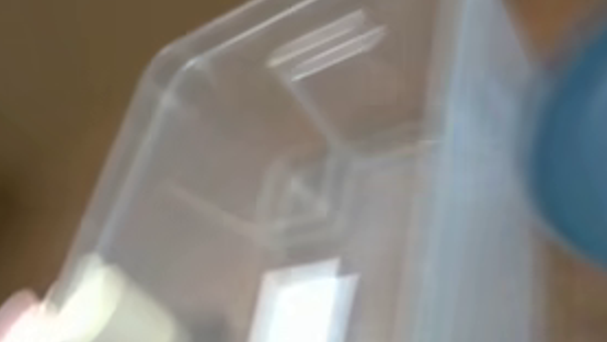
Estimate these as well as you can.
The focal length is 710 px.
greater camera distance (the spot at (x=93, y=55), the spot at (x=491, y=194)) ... the spot at (x=93, y=55)
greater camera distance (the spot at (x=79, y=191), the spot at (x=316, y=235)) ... the spot at (x=79, y=191)
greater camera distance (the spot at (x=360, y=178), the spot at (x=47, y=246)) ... the spot at (x=47, y=246)
